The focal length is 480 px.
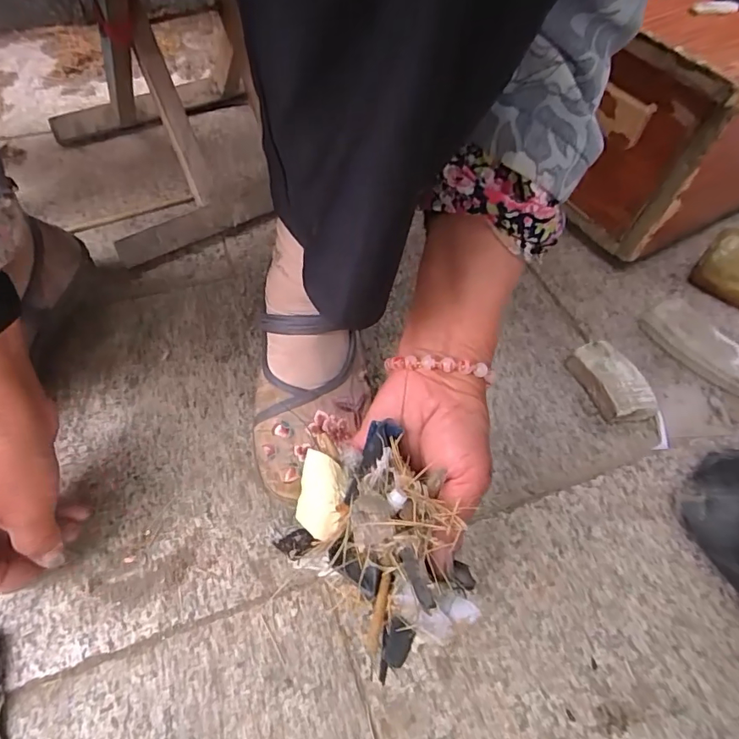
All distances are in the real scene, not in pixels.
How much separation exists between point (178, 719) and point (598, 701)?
0.261m

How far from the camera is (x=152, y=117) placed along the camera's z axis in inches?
23.29

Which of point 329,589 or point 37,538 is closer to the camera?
point 37,538

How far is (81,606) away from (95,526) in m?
0.053

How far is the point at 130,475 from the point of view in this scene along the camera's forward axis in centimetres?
36.5

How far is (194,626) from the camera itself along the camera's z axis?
1.033 ft

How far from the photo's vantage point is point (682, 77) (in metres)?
0.398

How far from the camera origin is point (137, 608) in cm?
31.6

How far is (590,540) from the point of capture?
372 millimetres

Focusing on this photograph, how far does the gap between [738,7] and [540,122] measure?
36.2cm

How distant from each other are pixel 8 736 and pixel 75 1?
917mm

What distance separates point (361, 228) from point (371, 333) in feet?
0.863

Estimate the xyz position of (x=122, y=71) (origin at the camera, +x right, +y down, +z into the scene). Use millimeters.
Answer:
(-250, -301, 473)

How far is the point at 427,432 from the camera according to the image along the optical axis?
0.276 metres

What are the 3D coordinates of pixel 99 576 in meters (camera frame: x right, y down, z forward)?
(-0.187, 0.143, 0.323)

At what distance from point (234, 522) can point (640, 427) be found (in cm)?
35.3

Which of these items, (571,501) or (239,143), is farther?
(239,143)

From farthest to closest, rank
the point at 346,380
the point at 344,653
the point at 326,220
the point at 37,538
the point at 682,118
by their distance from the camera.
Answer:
the point at 682,118
the point at 346,380
the point at 344,653
the point at 37,538
the point at 326,220

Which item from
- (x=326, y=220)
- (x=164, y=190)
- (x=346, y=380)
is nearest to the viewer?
(x=326, y=220)

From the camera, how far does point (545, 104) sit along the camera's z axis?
9.52 inches

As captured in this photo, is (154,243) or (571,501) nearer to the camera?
(571,501)

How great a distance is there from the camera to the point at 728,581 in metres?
0.356

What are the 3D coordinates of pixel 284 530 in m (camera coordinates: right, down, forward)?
(-0.063, 0.119, 0.355)
